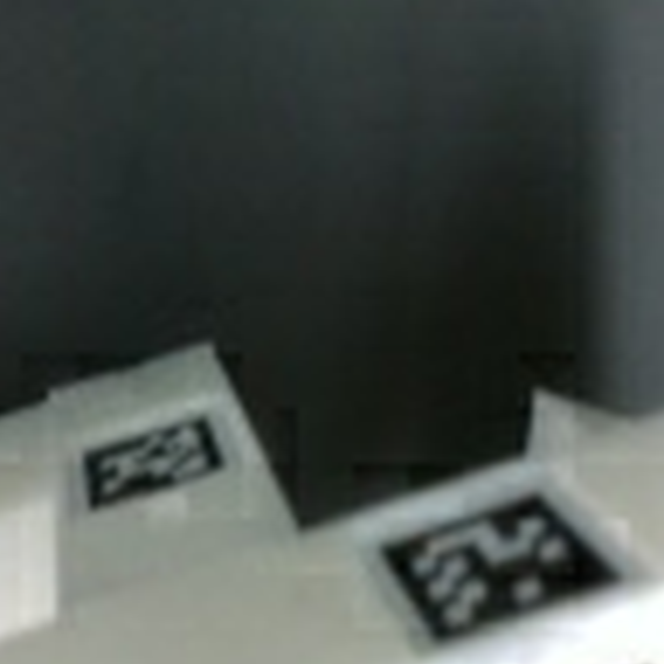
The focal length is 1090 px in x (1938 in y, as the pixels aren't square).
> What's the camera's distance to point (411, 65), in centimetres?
around 20.1 centimetres
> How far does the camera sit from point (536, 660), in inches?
around 4.3 inches
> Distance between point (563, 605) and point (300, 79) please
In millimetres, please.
around 97 millimetres
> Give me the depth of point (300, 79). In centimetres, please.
around 19.6 centimetres
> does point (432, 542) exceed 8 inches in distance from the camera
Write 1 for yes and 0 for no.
0
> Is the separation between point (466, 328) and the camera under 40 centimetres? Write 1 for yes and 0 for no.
1
